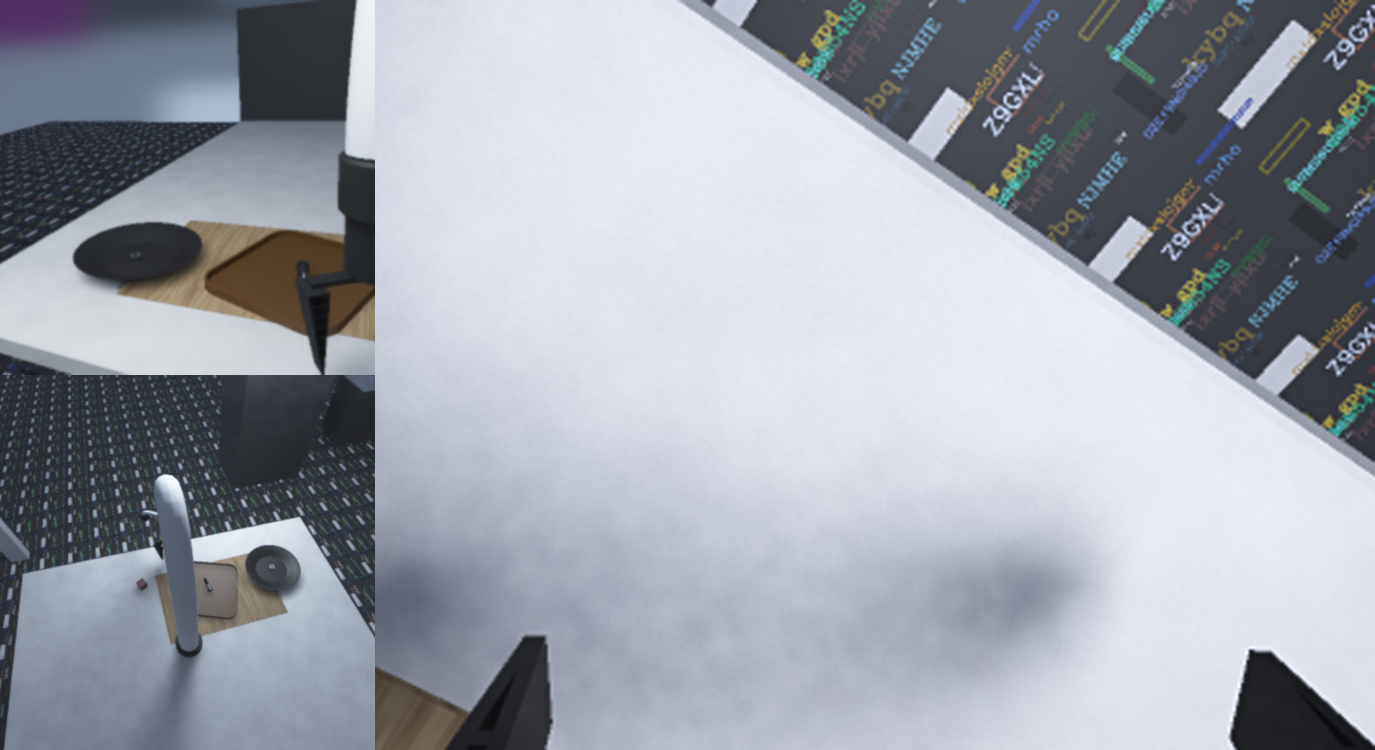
hey which is further back, the spot at (405, 233) or the spot at (1046, 743)
Answer: The spot at (1046, 743)
depth from camera for the spot at (1053, 653)
Answer: 0.196 metres
please estimate depth for the spot at (1038, 681)
Answer: 0.199 metres
